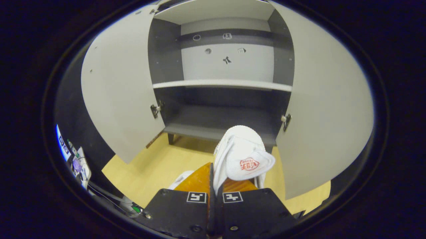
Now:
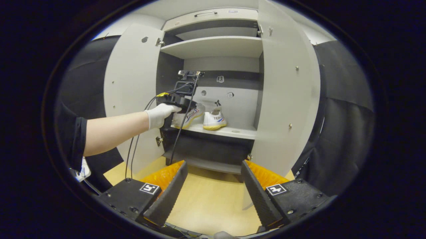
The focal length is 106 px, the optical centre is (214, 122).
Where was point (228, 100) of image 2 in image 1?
[239, 55]
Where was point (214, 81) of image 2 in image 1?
[220, 39]
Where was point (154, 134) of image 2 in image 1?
[149, 102]
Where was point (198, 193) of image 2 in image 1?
hidden
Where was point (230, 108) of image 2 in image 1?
[243, 63]
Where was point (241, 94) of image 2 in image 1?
[254, 49]
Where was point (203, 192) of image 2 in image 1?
hidden
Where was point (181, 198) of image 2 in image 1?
hidden
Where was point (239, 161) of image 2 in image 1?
[264, 129]
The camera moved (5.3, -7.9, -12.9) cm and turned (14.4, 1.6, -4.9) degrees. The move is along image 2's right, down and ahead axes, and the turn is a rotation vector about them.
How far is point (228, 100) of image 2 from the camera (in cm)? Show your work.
Same point in image 1: (239, 55)
Lens distortion: too large to triangulate
Depth ≈ 63.1 cm
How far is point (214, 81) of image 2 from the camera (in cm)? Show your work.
Same point in image 1: (220, 39)
Lens distortion: too large to triangulate
Depth ≈ 61.3 cm
